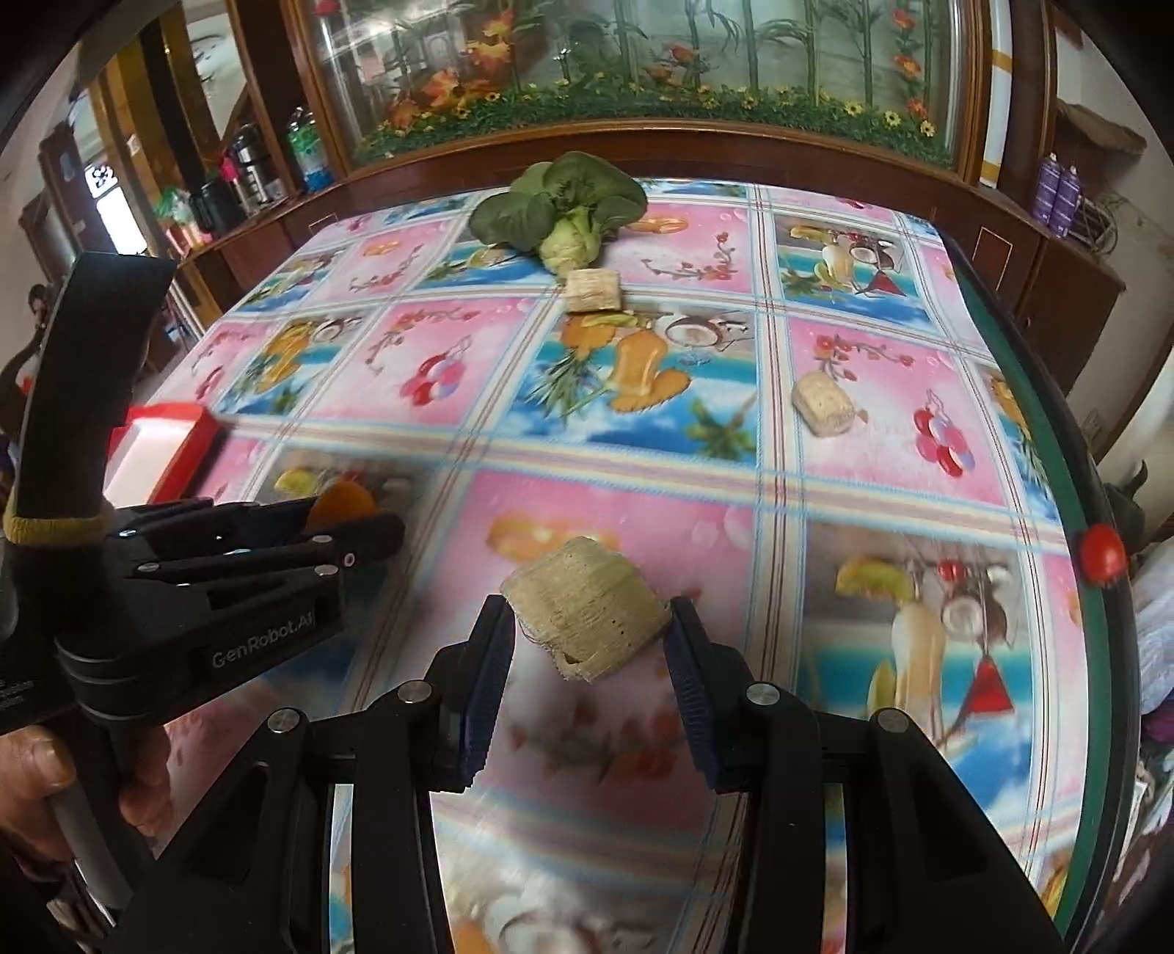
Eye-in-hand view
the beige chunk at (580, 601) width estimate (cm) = 2.7
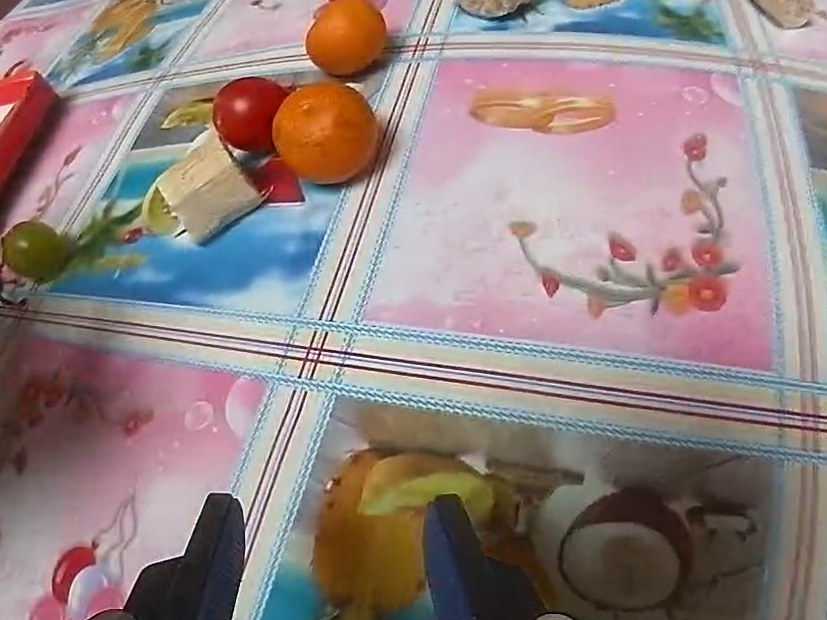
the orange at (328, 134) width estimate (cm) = 3.4
